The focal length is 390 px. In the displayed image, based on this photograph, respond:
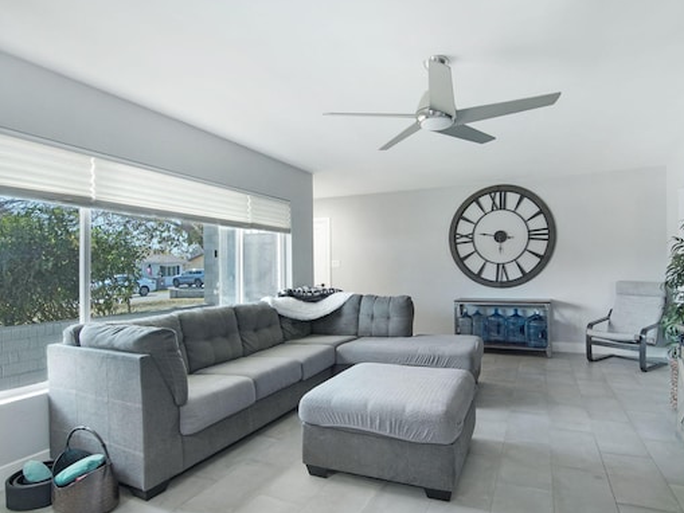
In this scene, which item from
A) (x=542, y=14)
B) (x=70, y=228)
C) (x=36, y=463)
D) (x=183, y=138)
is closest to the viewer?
(x=542, y=14)

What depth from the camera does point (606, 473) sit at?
204 centimetres

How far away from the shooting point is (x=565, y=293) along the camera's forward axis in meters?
5.01

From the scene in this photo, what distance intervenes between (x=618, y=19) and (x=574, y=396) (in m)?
2.91

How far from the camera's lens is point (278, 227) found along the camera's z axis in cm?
461

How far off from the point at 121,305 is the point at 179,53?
1.84 metres

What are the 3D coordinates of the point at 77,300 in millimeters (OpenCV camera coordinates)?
(-1761, 298, 2785)

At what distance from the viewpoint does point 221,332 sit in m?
3.29

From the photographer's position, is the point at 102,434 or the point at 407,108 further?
the point at 407,108

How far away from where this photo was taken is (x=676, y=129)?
3235 millimetres

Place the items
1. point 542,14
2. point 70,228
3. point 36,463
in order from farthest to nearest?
point 70,228 → point 36,463 → point 542,14

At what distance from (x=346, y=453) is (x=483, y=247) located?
414 centimetres

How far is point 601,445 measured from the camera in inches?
93.3

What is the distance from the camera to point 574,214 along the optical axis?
499 cm

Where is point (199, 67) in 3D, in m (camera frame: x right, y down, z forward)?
(-0.84, -1.13, 2.47)

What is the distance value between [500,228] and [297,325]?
125 inches

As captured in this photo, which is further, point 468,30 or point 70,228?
point 70,228

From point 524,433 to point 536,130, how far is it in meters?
2.54

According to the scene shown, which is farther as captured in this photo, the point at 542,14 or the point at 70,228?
the point at 70,228

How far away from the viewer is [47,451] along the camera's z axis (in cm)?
247

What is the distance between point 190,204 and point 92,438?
1.96 metres

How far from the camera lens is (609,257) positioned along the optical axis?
4.79 metres

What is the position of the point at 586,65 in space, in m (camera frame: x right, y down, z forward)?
(1.46, -1.14, 2.24)
